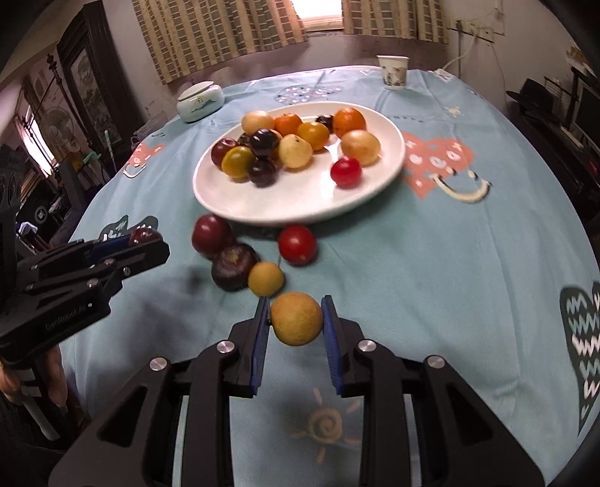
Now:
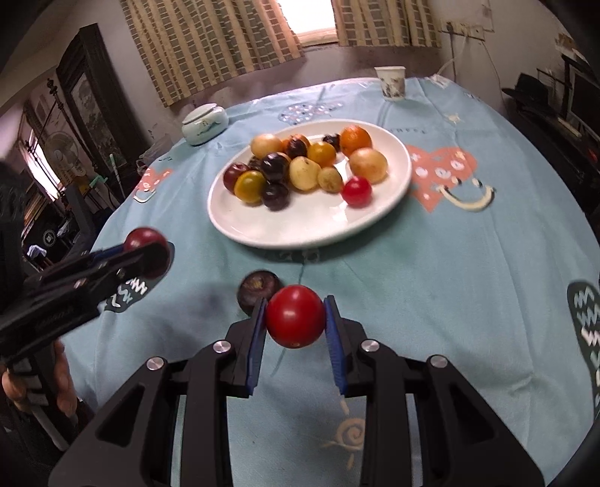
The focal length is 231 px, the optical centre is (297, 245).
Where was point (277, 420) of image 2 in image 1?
[247, 405]
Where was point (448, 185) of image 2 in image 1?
[442, 174]
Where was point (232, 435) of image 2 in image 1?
hidden
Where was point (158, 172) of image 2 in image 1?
[150, 148]
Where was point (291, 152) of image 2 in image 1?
[282, 130]
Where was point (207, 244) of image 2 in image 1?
[190, 218]
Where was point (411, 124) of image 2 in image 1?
[409, 112]
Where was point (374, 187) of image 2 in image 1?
[364, 169]
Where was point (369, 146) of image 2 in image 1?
[363, 128]
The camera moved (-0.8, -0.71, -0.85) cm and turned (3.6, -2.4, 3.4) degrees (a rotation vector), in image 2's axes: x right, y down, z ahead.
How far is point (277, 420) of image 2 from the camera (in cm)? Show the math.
In image 1: (247, 405)
Lens distortion: too large to triangulate
Depth ≈ 13.2 cm
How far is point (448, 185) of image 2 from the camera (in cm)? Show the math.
In image 1: (442, 174)
Lens distortion: too large to triangulate
Depth ≈ 22.5 cm
